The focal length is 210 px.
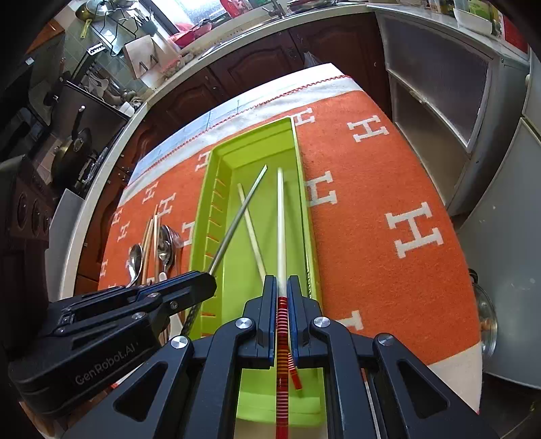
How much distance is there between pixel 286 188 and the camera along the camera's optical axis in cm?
23.4

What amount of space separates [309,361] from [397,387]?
0.114ft

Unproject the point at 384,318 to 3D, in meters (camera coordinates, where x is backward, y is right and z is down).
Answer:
(-0.141, 0.085, 0.070)

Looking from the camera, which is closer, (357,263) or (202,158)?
(357,263)

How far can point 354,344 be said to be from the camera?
7.0 centimetres

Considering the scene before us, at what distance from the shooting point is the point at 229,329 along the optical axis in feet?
0.244

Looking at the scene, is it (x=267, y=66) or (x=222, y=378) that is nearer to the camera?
(x=222, y=378)

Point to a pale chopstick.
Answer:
(280, 220)

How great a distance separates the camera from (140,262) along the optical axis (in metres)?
0.287

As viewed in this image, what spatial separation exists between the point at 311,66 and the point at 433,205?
0.836 metres

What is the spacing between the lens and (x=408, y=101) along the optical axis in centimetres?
61.0

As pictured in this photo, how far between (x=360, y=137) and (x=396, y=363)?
0.812 ft

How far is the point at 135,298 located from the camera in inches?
4.12

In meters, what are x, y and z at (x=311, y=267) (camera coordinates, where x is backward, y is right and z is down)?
(-0.136, 0.021, 0.024)

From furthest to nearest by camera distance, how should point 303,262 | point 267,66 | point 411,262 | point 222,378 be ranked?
point 267,66
point 303,262
point 411,262
point 222,378

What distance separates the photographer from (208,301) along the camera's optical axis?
0.189 metres

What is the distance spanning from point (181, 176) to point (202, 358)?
36.5 cm

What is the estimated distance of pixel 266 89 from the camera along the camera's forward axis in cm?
39.4
